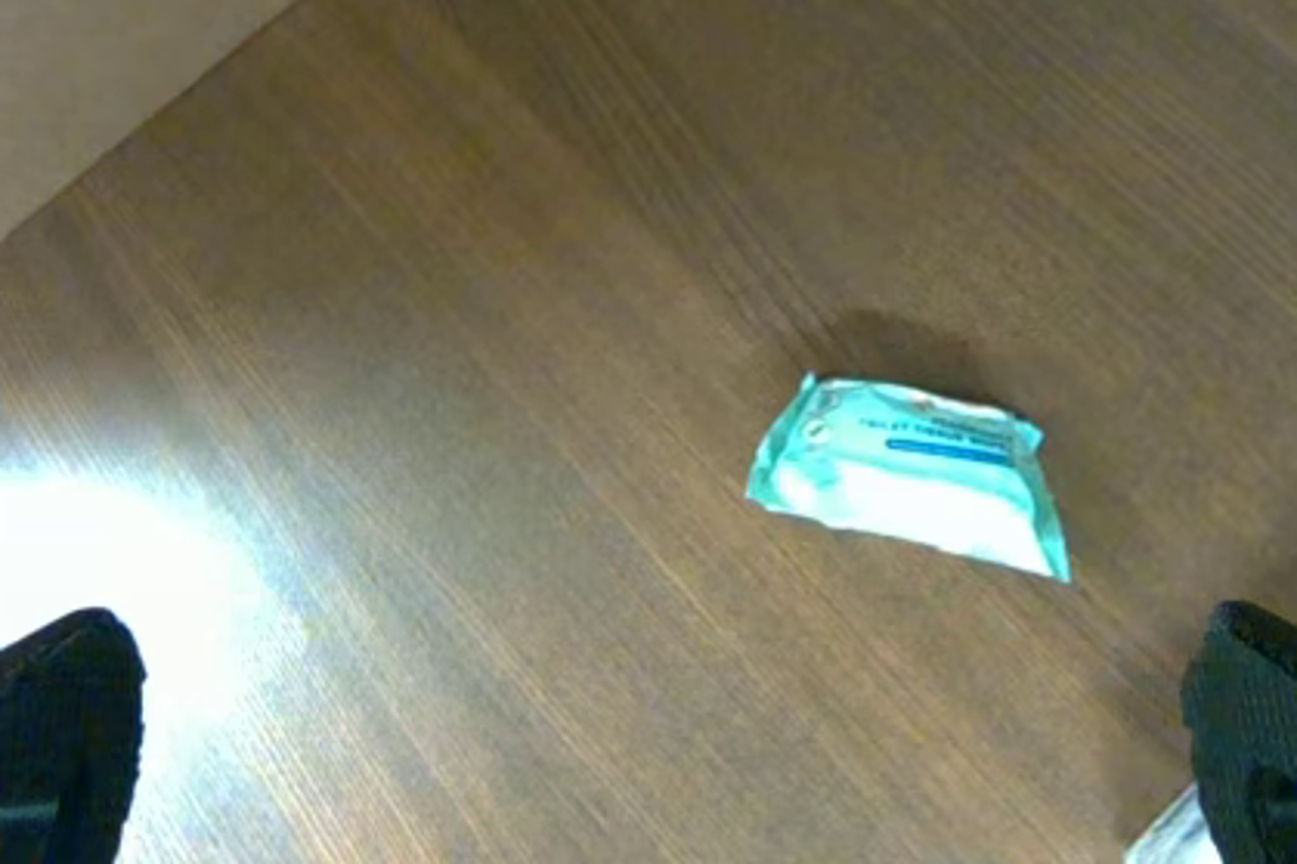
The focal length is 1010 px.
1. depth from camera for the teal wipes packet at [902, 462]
It's roughly 39.0 cm from the lens.
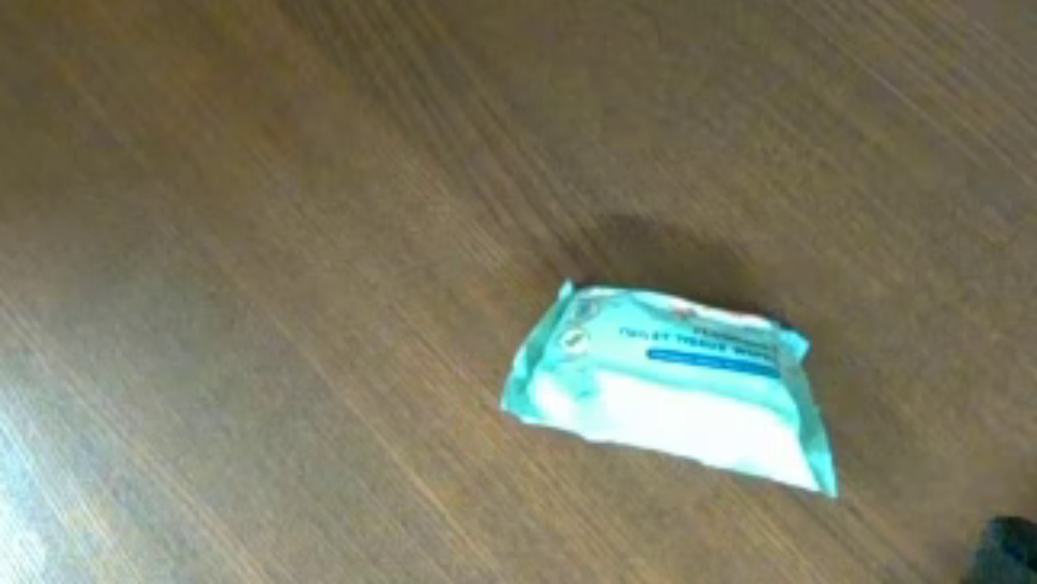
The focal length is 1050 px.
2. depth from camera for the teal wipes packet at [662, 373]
It's roughly 39.0 cm from the lens.
